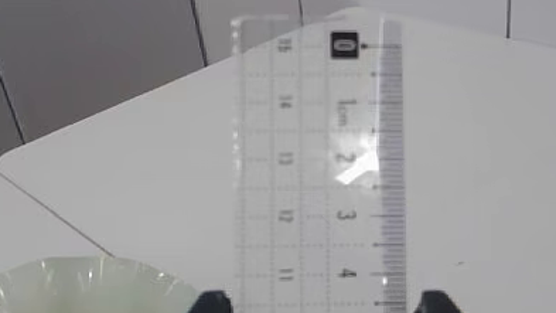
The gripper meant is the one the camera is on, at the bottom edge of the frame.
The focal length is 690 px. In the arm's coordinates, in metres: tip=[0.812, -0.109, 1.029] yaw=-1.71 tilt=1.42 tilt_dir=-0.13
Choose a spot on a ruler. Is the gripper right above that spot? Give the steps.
Ruler: pixel (321, 264)
Going straight down, the gripper lands at: (318, 311)
Error right in the image ≈ 0.001 m
Error up in the image ≈ 0.006 m
Image right, in the arm's axes = (cos(yaw), sin(yaw)) = (cos(-1.71), sin(-1.71)) = (-0.139, -0.990)
Image up, in the arm's axes = (-sin(yaw), cos(yaw)) = (0.990, -0.139)
Move = error right × image right + error up × image up = 0.001 × (-0.139, -0.990) + 0.006 × (0.990, -0.139) = (0.006, -0.002) m
New position = tip + move = (0.812, -0.109) + (0.006, -0.002) = (0.818, -0.111) m
Length of the move = √(0.006² + (-0.002)²) = 0.006 m
Lined up (within 0.02 m)? 0.006 < 0.02, so yes
